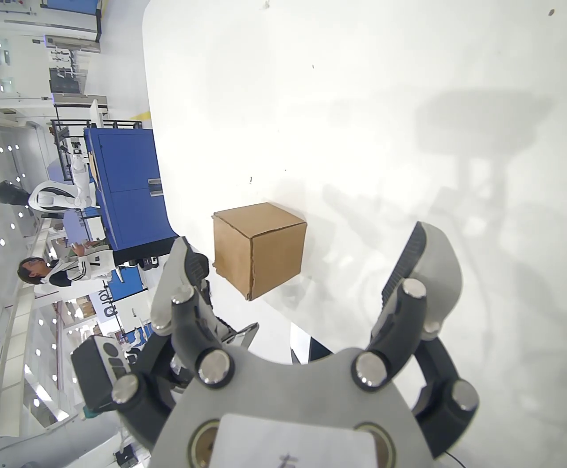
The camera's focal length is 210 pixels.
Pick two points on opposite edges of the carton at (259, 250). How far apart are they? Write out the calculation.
True size ~ 11.0 cm
Edges: (214, 252), (303, 250)
Size in pixels = sqrt((303 - 214)**2 + (252 - 250)**2) = 89 px
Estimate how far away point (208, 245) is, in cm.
47.9
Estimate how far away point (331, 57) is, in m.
0.194
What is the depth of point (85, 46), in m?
3.555
